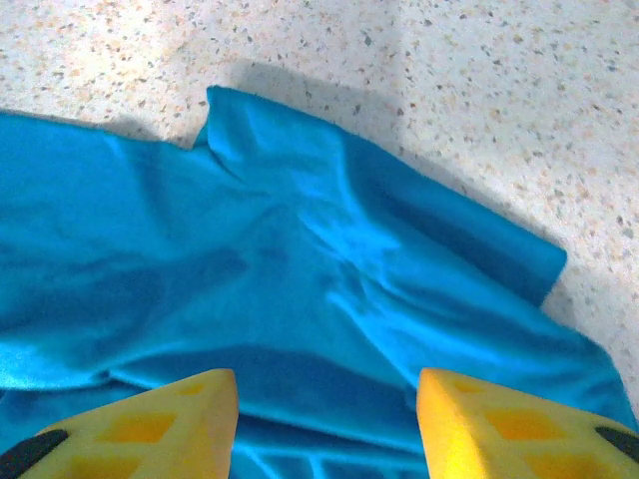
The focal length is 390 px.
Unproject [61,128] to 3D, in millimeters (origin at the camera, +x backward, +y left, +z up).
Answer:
(-199, 134, 59)

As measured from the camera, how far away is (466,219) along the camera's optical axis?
6.93 inches

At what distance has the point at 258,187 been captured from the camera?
7.27 inches

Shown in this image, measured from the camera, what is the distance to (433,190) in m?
0.173

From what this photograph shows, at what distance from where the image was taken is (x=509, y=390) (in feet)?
0.249

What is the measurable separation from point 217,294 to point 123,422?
0.126 meters

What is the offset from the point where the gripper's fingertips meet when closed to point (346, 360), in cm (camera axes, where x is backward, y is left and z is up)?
(-8.6, -1.0, -1.9)

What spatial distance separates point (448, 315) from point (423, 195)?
55 mm

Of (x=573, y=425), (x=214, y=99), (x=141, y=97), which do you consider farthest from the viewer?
(x=141, y=97)

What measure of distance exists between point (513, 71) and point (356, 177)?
0.089 metres

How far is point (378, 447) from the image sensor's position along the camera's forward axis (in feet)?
0.552

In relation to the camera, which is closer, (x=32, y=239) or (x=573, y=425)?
(x=573, y=425)

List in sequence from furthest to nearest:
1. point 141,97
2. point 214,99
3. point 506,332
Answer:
point 141,97
point 214,99
point 506,332

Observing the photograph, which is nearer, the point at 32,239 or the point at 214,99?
the point at 214,99

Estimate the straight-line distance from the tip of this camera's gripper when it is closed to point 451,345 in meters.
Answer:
0.074

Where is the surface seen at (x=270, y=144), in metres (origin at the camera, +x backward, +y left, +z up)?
(-0.174, 0.023, 0.044)

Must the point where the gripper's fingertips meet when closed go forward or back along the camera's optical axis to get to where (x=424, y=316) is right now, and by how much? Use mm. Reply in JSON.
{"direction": "forward", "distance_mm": 58}

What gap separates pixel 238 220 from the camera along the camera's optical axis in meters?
0.189

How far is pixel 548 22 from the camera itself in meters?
0.172

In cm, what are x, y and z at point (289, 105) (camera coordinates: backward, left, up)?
(-18.8, 1.5, 6.7)

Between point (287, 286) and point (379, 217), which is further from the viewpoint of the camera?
point (287, 286)

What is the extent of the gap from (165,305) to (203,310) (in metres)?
0.019

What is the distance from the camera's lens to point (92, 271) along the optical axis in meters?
0.204

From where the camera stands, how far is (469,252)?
0.574ft

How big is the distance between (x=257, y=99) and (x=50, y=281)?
14.8cm

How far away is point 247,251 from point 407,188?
0.268ft

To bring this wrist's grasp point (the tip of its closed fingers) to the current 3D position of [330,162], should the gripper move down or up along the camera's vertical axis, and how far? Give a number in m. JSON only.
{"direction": "up", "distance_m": 0.069}
